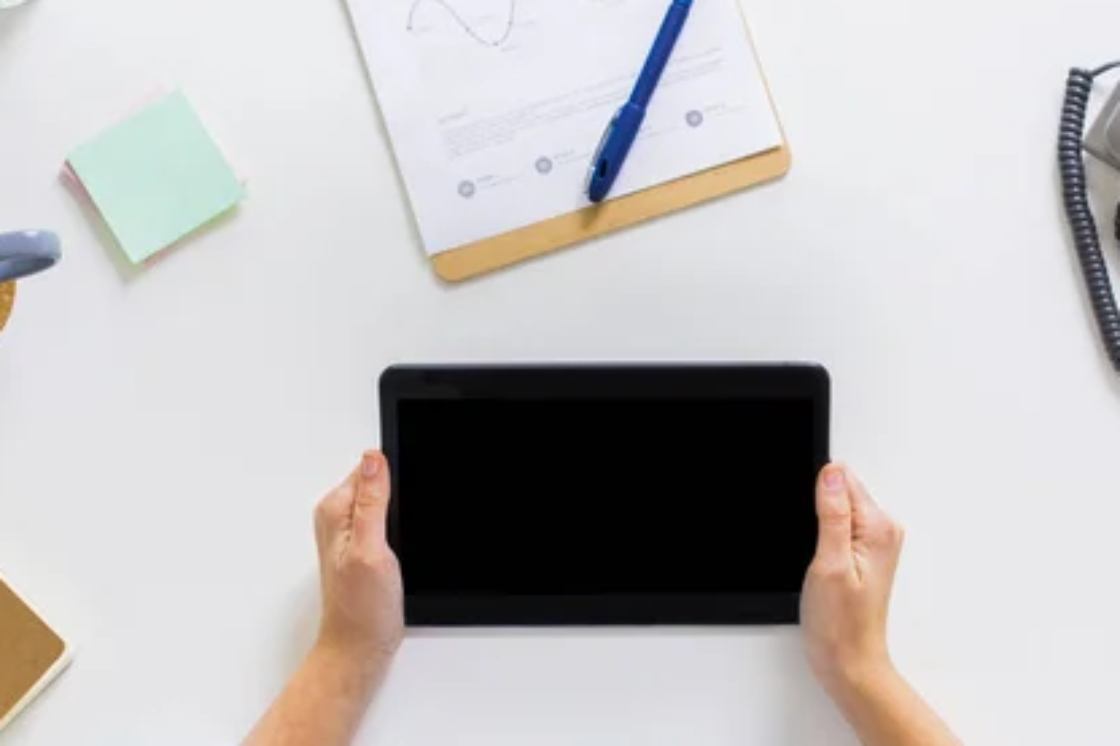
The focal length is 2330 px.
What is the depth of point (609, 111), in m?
1.295
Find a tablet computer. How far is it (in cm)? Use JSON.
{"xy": [604, 491], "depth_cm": 128.2}
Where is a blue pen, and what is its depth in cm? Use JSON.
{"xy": [647, 82], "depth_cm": 128.2}
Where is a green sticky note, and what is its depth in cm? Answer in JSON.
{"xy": [157, 176], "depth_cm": 128.5}
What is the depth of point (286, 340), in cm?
129.6
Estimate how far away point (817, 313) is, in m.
1.306
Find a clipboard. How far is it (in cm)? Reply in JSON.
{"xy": [609, 216], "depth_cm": 129.7}
